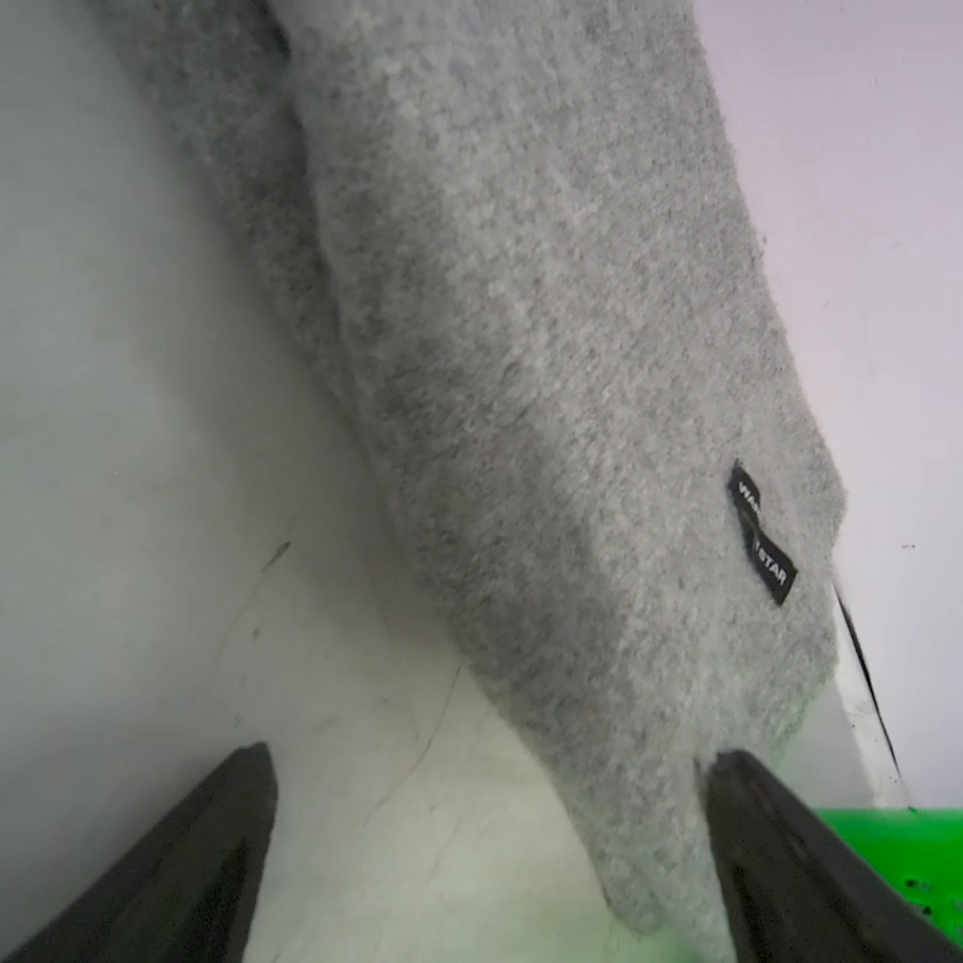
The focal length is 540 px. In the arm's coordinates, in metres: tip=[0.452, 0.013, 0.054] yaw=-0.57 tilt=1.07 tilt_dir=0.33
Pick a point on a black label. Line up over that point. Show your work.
Black label: at (769, 559)
Where the gripper would land: (392, 756)
Gap right in the image ≈ 0.120 m
Gap up in the image ≈ 0.047 m
Image right, in the arm's axes = (cos(yaw), sin(yaw)) = (cos(-0.57), sin(-0.57)) = (0.842, -0.540)
Image up, in the arm's axes = (-sin(yaw), cos(yaw)) = (0.540, 0.842)
Move = gap right × image right + gap up × image up = 0.120 × (0.842, -0.540) + 0.047 × (0.540, 0.842) = (0.126, -0.025) m
Target = tip + move = (0.452, 0.013) + (0.126, -0.025) = (0.578, -0.012) m
Distance to move = √(0.126² + (-0.025)²) = 0.128 m
Lined up before the move (within 0.02 m)? 0.128 ≥ 0.02, so no
